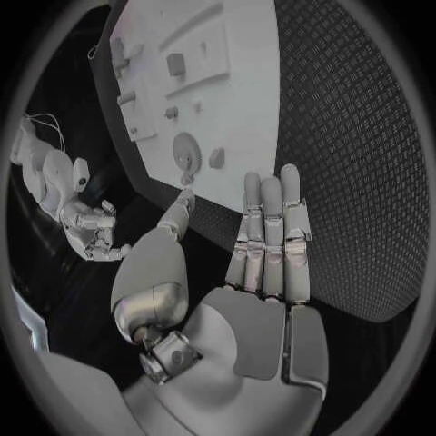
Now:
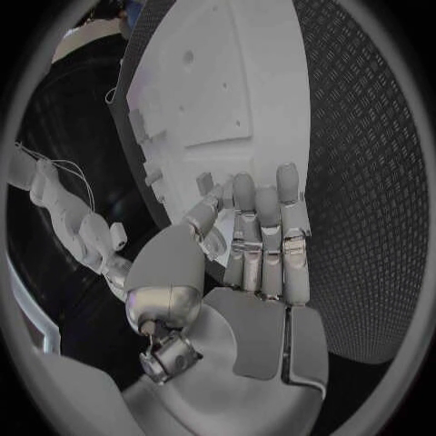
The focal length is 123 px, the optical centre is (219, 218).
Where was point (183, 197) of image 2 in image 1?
[155, 114]
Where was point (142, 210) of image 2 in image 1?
[122, 182]
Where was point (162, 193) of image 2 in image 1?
[135, 123]
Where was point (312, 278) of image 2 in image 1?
[306, 167]
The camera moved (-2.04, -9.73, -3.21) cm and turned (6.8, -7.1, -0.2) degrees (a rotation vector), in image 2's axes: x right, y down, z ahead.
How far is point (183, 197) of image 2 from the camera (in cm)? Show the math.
In image 1: (155, 114)
Lens distortion: too large to triangulate
Estimated depth: about 24.4 cm
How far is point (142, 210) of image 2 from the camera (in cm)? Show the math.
In image 1: (122, 182)
Lens distortion: too large to triangulate
Estimated depth: about 117.0 cm
